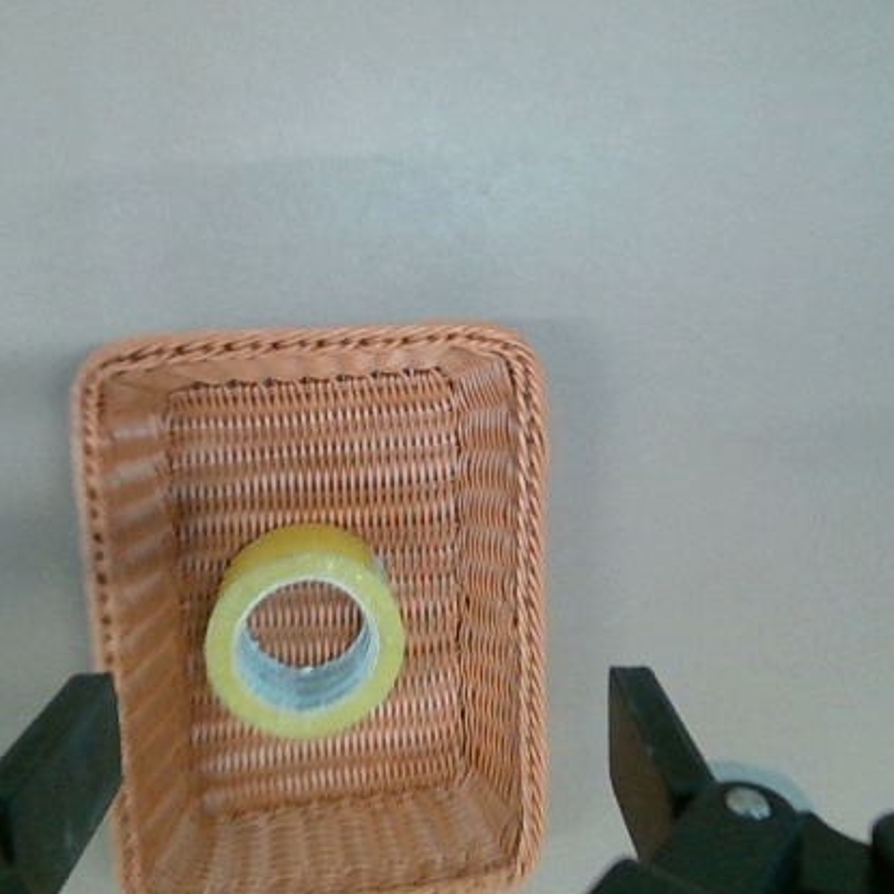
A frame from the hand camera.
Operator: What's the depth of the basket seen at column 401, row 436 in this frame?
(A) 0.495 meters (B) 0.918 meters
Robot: A
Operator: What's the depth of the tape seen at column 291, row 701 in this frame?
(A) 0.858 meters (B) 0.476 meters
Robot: B
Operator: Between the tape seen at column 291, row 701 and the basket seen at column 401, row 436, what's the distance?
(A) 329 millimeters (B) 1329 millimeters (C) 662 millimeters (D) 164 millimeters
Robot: D
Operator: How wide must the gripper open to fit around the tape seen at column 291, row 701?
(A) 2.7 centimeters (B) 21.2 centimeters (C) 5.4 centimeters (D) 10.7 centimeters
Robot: D
